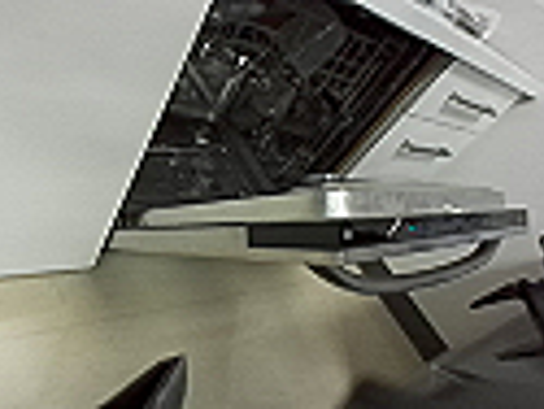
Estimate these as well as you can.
* **foreground pick, the point at (110,284) vs the point at (272,332):** point at (110,284)
* **estimated depth of the point at (511,19) (cm):** 127
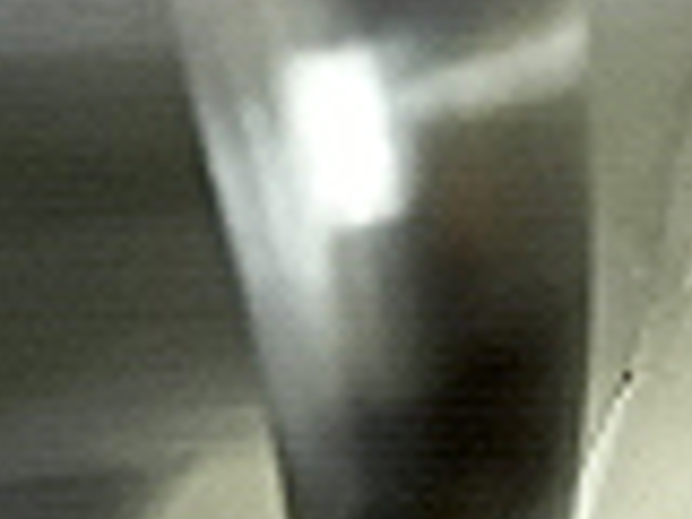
* **estimated depth of the steel handle at (402,289) (cm):** 7
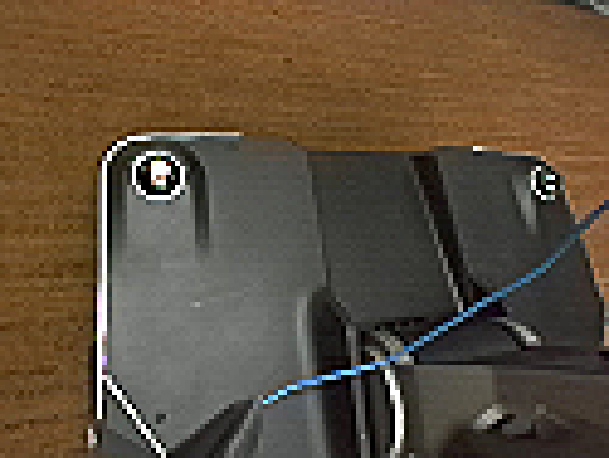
* **estimated depth of the point at (299,65) (cm):** 87
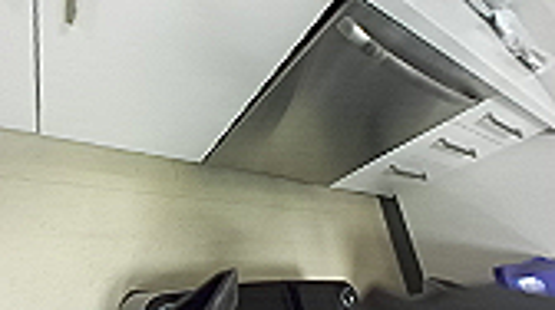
* **estimated depth of the point at (249,219) (cm):** 118
